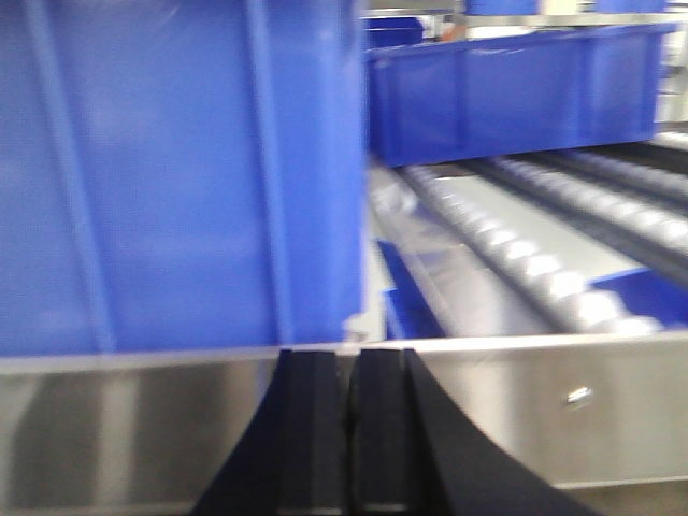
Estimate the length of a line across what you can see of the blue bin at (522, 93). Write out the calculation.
Real size: about 16.2 cm
Endpoints: (517, 37), (528, 150)
Apparent size = sqrt((528 - 517)^2 + (150 - 37)^2) = 114 px
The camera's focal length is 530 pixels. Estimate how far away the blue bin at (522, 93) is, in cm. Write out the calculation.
Depth = focal length * real size / apparent size = 530 * 16.2 / 114 = 75.3 cm
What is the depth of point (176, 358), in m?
0.214
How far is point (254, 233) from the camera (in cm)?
20.9
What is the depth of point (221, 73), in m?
0.185
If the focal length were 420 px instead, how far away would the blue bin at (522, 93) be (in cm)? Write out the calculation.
Depth = focal length * real size / apparent size = 420 * 16.2 / 114 = 59.7 cm
